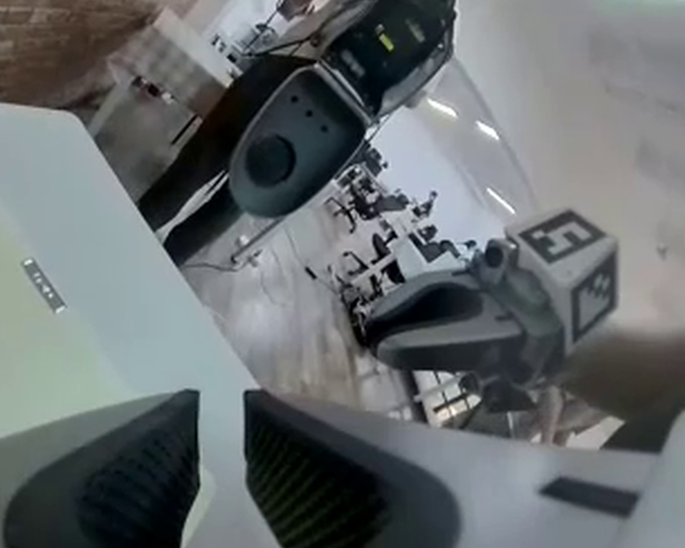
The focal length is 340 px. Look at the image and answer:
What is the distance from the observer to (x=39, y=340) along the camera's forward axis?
6.81 inches

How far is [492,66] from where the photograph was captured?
2.89 metres

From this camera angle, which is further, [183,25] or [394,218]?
[394,218]

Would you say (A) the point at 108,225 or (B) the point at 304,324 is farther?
(B) the point at 304,324

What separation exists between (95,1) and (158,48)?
0.32 m

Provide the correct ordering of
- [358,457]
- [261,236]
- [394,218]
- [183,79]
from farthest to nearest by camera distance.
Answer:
[394,218], [261,236], [183,79], [358,457]

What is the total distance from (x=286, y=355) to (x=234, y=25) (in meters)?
3.20

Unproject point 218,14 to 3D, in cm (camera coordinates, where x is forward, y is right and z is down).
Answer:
(201.2, -79.1, -198.0)

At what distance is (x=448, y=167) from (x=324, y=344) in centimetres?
306.1

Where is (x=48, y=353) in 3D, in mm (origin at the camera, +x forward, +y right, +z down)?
(176, -198, 65)

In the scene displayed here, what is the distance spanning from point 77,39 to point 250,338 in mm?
1699

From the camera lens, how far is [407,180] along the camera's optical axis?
15.145ft

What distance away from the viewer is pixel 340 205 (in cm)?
468.3

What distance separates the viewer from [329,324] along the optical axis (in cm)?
278.0

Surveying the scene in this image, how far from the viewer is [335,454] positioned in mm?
76

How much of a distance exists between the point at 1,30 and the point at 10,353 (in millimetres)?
987

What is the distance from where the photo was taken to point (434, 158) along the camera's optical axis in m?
4.47

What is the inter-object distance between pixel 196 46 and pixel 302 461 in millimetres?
1690

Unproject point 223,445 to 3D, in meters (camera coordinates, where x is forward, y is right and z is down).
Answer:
(0.279, -0.096, 0.158)

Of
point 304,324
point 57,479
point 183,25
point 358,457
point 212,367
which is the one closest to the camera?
point 57,479

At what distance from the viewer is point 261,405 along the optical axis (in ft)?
0.34

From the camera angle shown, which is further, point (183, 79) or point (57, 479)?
point (183, 79)

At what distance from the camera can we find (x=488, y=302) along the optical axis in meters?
0.27
